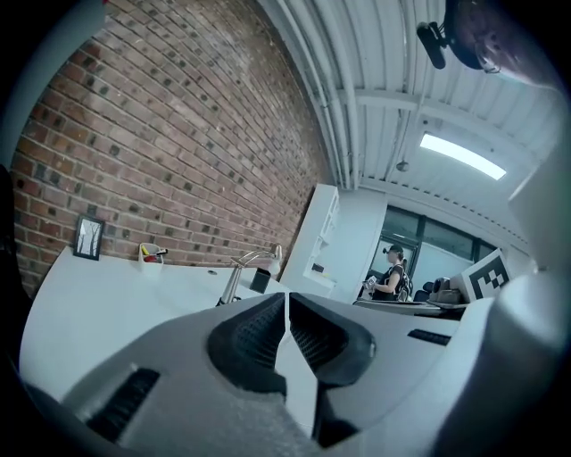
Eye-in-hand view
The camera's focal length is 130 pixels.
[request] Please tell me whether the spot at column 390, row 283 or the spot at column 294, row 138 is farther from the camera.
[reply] The spot at column 390, row 283
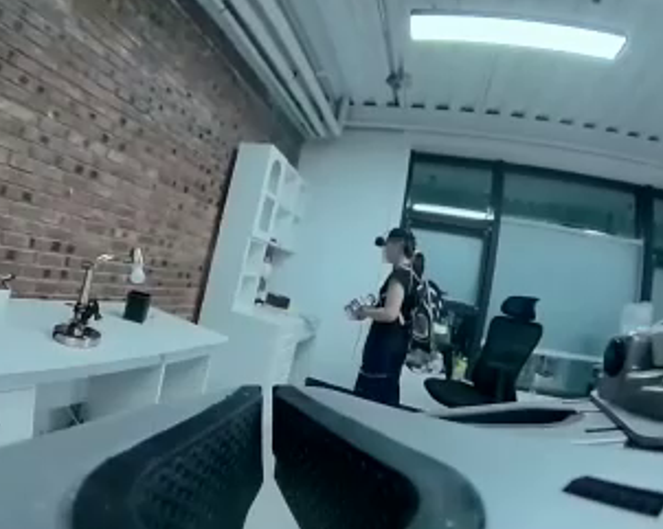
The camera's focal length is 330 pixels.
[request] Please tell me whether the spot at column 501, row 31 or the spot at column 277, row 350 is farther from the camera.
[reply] The spot at column 277, row 350
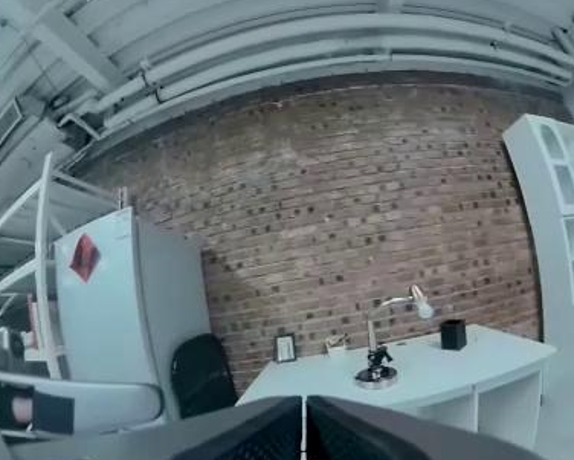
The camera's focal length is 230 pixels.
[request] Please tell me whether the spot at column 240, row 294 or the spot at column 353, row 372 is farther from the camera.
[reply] The spot at column 240, row 294
